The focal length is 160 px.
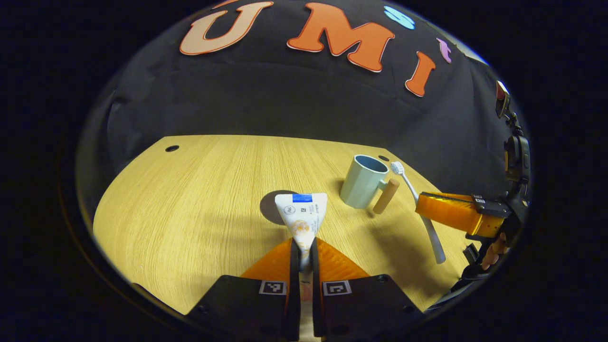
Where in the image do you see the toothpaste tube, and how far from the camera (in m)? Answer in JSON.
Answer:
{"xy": [302, 216], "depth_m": 0.123}

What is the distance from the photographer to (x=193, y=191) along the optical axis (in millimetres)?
255

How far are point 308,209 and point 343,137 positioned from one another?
22.97 inches

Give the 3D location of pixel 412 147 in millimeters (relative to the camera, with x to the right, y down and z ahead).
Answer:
(548, -162, 612)

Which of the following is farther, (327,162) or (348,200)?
(327,162)

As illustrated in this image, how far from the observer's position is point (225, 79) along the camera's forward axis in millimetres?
355

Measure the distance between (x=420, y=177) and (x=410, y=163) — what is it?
12.6 cm

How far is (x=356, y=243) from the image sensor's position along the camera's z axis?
8.97 inches

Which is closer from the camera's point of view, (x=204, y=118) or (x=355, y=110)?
(x=204, y=118)

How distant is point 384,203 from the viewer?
0.26 metres

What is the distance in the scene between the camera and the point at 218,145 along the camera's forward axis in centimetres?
44.4

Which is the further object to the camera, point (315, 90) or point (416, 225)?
point (315, 90)

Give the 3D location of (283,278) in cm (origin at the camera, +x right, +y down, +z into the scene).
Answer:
(-1.2, 6.9, 7.0)

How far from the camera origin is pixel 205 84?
34.5 cm

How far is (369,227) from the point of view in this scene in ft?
0.86

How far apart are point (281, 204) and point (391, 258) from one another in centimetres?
23.7

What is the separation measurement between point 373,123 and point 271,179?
1.734 ft

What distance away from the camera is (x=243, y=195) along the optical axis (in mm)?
281
